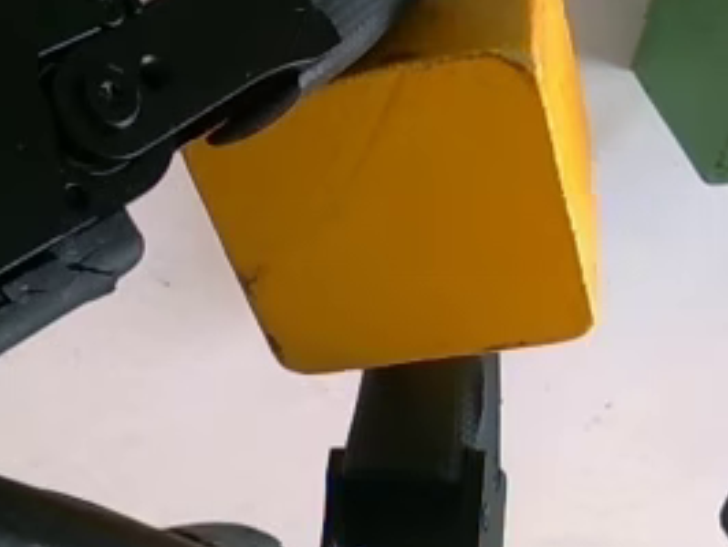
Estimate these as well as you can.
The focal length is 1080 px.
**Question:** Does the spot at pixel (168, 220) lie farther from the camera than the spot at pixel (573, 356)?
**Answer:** No

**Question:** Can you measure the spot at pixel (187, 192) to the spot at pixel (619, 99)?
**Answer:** 5.0 in

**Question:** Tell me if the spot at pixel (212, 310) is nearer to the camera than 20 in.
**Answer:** Yes

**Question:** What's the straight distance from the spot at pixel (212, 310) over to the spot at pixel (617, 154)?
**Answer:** 5.3 in

